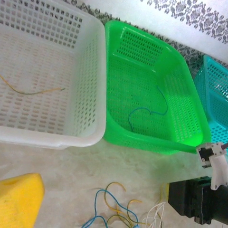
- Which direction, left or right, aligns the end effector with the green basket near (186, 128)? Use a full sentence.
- Relative to the end effector, the green basket near (186, 128) falls on the right.
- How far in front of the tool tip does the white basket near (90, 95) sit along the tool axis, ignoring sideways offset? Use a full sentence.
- The approach depth from the fingertips to the white basket near (90, 95) is about 25.2 cm.
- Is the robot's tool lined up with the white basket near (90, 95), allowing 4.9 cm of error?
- No.
